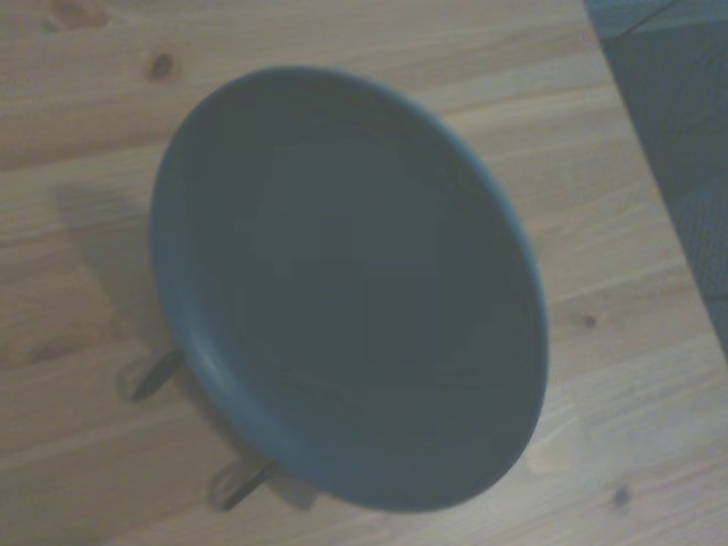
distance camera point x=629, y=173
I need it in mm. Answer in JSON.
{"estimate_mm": 478}
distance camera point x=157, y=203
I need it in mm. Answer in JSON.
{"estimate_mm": 331}
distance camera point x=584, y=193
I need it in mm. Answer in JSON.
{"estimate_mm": 465}
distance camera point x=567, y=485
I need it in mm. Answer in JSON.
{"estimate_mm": 405}
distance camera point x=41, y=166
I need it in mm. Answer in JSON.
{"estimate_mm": 388}
